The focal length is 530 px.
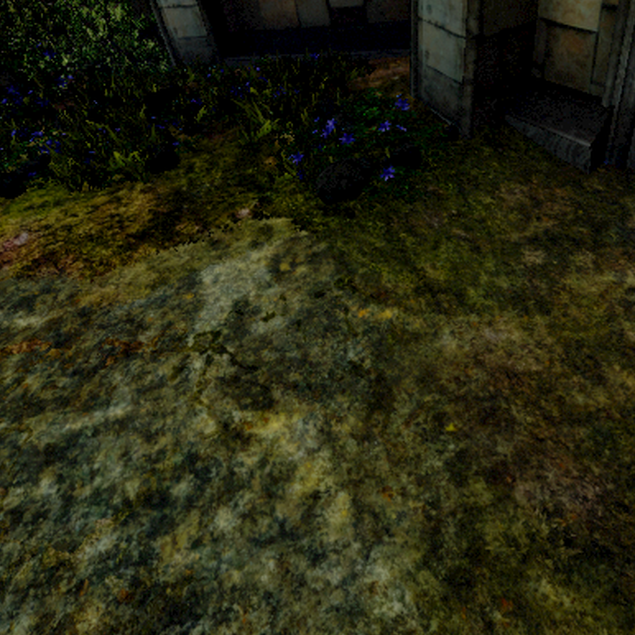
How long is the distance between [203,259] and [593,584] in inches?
119

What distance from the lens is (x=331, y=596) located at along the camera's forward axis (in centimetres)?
249

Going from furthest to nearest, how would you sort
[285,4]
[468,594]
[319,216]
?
[285,4] → [319,216] → [468,594]

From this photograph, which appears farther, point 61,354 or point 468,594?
point 61,354

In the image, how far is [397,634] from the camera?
235 cm

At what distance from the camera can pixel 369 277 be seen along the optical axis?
11.6 feet

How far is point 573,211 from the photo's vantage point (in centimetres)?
377

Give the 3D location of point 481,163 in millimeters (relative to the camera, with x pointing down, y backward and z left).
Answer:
(-1291, -4135, -1371)

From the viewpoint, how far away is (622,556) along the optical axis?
7.58 ft

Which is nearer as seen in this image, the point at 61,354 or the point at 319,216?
the point at 61,354

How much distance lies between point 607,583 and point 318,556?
1240 millimetres

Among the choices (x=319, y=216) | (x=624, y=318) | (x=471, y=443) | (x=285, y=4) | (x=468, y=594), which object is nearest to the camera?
(x=468, y=594)

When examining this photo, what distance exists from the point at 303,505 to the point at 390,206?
2.20 metres

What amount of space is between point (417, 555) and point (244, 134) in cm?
385

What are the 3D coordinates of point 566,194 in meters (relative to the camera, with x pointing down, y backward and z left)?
(-0.97, -3.89, -1.98)

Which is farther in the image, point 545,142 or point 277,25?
point 277,25

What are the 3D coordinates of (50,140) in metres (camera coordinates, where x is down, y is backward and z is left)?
(-1.87, -5.55, 2.75)

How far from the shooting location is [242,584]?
8.52 feet

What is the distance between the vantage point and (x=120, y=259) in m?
4.21

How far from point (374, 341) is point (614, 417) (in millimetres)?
1361

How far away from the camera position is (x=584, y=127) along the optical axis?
3861 millimetres

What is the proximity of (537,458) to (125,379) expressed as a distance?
237cm

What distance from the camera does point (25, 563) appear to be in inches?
111
